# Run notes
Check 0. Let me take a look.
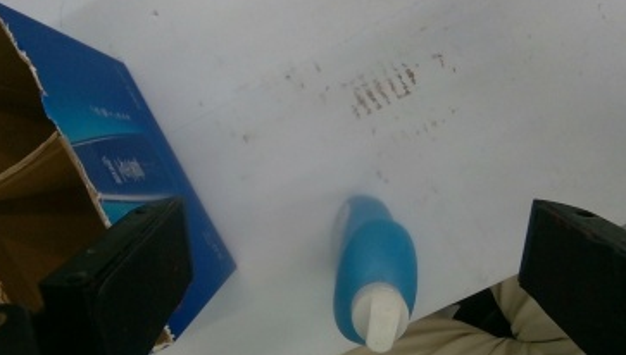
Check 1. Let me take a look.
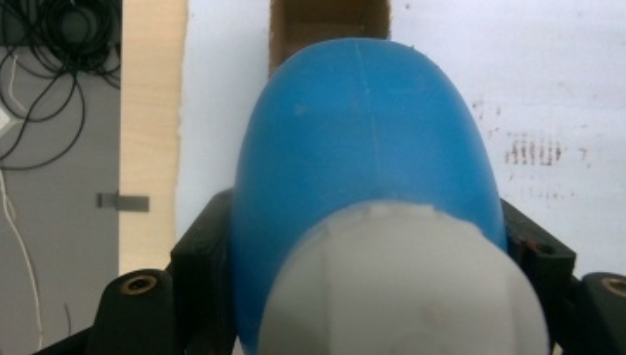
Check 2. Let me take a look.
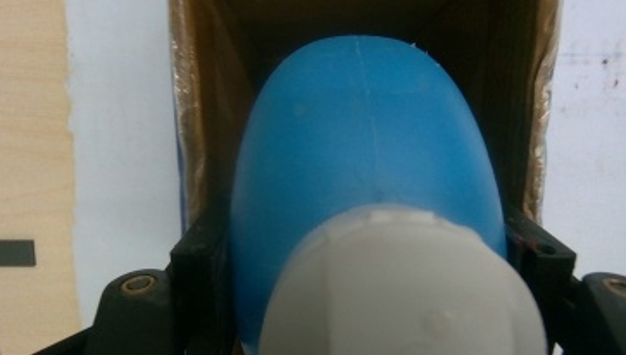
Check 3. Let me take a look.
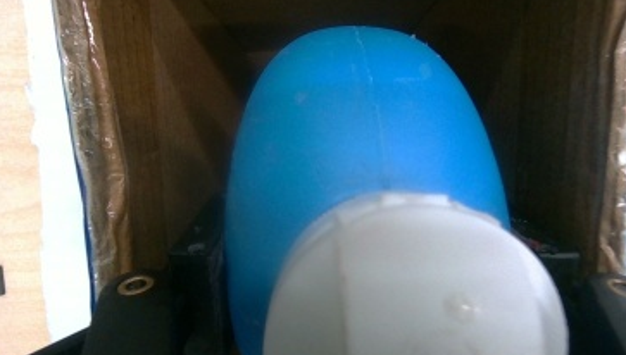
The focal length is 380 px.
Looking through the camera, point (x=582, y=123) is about 68 millimeters away.
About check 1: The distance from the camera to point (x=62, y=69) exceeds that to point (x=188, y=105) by 728 millimeters.
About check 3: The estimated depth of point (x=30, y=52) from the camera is 234 millimeters.
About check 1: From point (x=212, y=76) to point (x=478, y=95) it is 329 millimeters.
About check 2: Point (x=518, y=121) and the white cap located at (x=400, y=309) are 75 millimeters apart.
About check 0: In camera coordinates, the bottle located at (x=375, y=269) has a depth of 215 millimeters.
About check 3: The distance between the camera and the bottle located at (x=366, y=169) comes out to 72 millimeters.
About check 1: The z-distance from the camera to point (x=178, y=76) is 484 millimeters.
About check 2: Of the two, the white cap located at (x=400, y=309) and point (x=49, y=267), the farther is point (x=49, y=267).
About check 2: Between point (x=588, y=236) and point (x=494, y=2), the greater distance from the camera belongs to point (x=588, y=236).
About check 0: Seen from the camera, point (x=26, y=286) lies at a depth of 259 millimeters.
